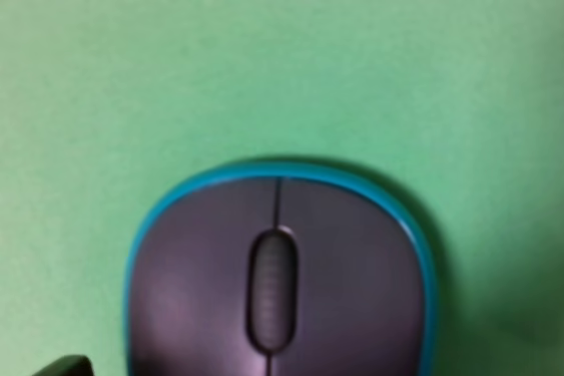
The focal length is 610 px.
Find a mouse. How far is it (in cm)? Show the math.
Position in the image: (282, 285)
Endpoints: (124, 321), (435, 321)
Size in pixels = 435 - 124 = 311 px
Actual size ≈ 5.9 cm
Distance = focal length × actual size / size in pixels = 610 × 5.9 / 311 = 11.6 cm
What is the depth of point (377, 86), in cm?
12.2
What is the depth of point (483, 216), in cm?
13.1
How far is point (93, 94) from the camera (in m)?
0.124
